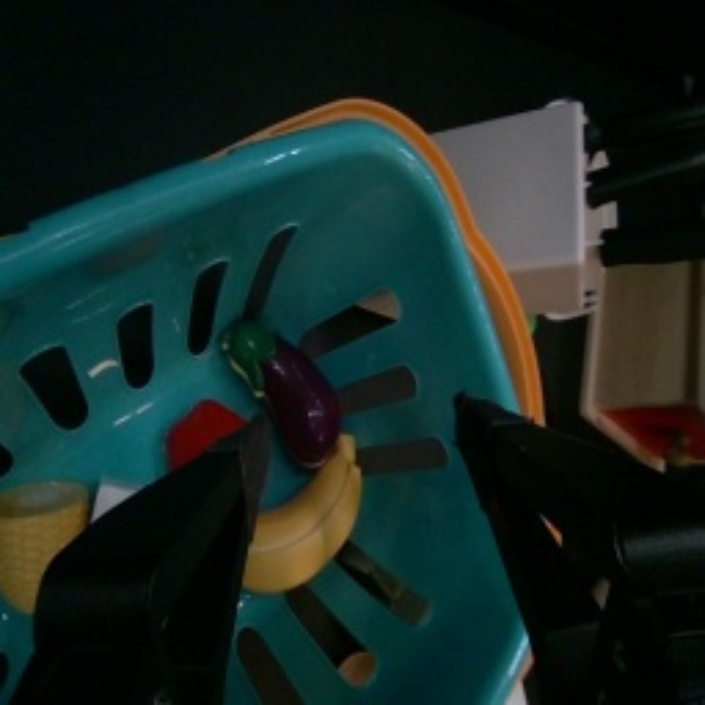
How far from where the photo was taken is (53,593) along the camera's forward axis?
6.9 centimetres

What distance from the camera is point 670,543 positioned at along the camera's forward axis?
0.072 metres

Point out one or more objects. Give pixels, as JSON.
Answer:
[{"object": "eggplant", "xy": [298, 406]}, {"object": "teal basket", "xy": [166, 262]}, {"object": "yellow banana", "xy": [312, 527]}]

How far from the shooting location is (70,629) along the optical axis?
0.223ft

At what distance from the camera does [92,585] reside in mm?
69

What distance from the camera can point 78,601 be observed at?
68 mm

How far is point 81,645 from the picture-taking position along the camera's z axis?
68mm

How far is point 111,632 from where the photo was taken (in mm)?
68

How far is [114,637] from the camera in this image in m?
0.068
